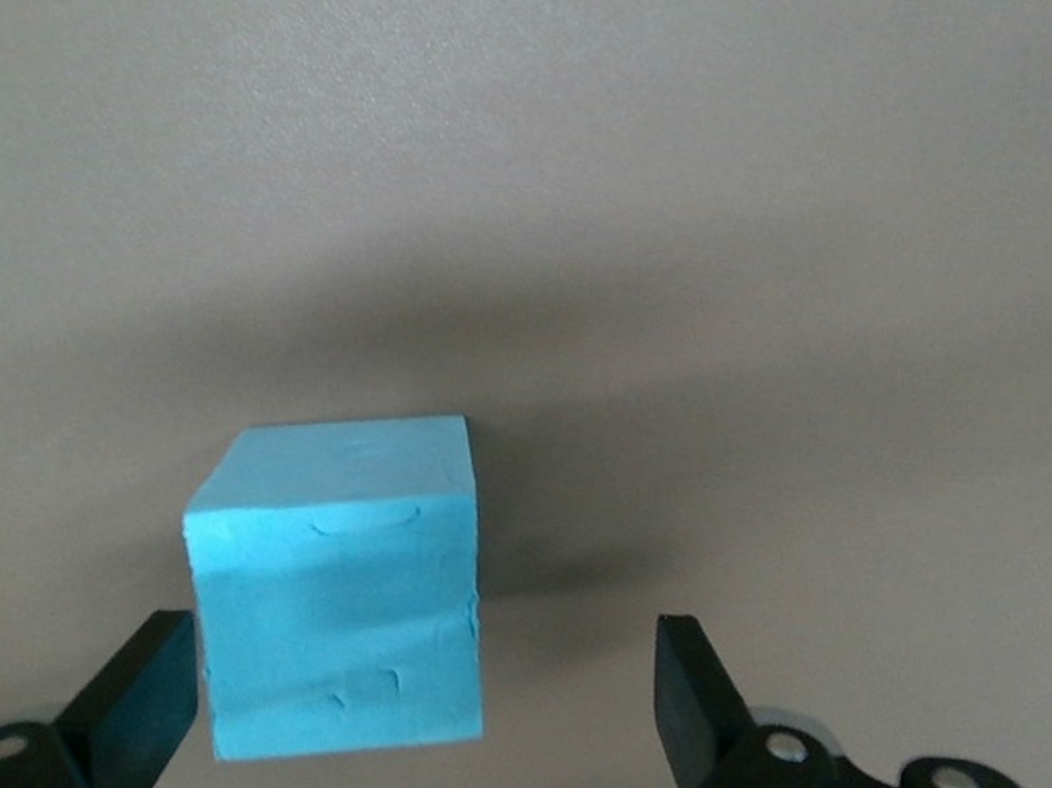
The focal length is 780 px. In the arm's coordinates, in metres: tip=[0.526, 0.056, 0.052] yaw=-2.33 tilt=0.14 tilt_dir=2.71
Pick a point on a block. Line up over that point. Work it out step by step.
Block: at (341, 581)
Spot straight below the gripper: (429, 621)
Error right in the picture ≈ -0.018 m
Error up in the picture ≈ 0.010 m
Picture right, in the arm's axes = (cos(yaw), sin(yaw)) = (cos(-2.33), sin(-2.33)) = (-0.688, -0.725)
Picture up, in the arm's axes = (-sin(yaw), cos(yaw)) = (0.725, -0.688)
Move = error right × picture right + error up × picture up = -0.018 × (-0.688, -0.725) + 0.010 × (0.725, -0.688) = (0.020, 0.006) m
Goal = tip + move = (0.526, 0.056) + (0.020, 0.006) = (0.546, 0.062) m
Length of the move = √(0.020² + 0.006²) = 0.021 m
Lined up already (within 0.02 m)? 0.021 ≥ 0.02, so no
